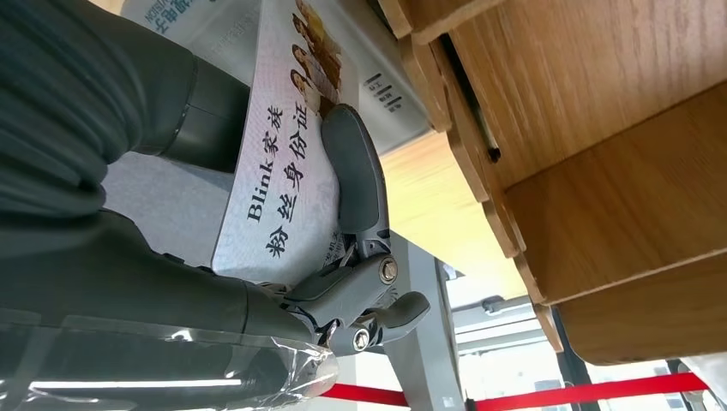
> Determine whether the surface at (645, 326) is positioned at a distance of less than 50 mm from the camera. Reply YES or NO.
NO
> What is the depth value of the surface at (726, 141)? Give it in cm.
Around 11.8 cm.
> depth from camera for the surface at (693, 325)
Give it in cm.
It's roughly 12.7 cm from the lens.
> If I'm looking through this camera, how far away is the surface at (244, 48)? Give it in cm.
Estimated at 13.2 cm.
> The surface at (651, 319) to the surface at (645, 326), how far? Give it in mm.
roughly 3 mm
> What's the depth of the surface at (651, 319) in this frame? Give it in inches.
The camera is 5.3 in from the surface at (651, 319).
